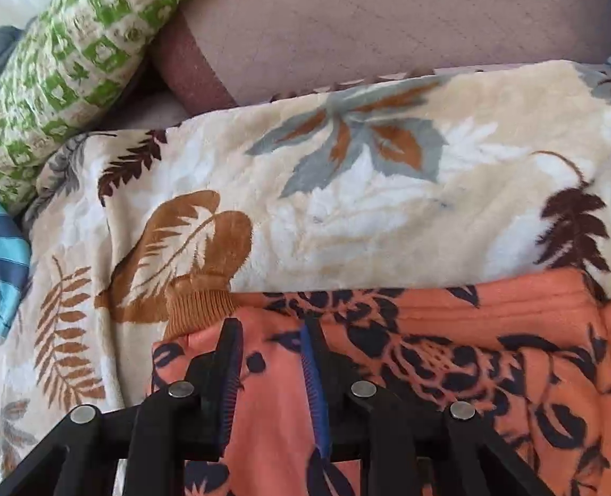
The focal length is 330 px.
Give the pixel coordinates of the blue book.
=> No blue book in view.
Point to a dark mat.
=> Not found.
